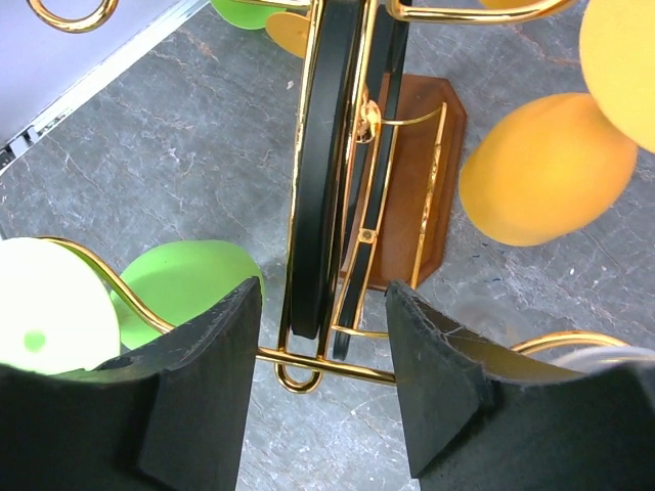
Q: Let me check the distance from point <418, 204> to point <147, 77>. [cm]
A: Somewhere around 34.5 cm.
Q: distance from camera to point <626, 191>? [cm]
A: Estimated at 35.6 cm.
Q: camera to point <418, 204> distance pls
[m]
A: Its depth is about 0.372 m.
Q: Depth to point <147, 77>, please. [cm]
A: Somewhere near 46.1 cm.
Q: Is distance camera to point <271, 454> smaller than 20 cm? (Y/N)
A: N
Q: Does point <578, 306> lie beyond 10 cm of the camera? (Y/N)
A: Y
